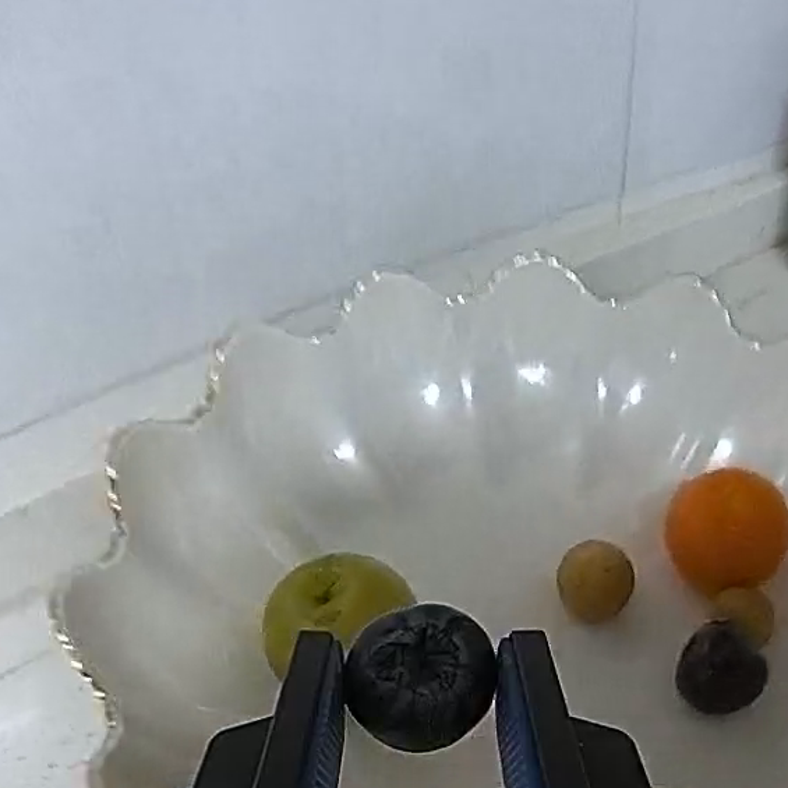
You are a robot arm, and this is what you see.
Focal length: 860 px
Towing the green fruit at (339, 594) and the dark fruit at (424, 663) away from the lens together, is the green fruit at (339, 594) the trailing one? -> no
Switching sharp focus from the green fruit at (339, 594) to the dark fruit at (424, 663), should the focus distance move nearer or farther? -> nearer
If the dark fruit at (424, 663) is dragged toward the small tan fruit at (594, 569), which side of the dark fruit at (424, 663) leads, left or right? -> right
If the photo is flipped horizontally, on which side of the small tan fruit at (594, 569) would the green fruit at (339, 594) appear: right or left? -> right
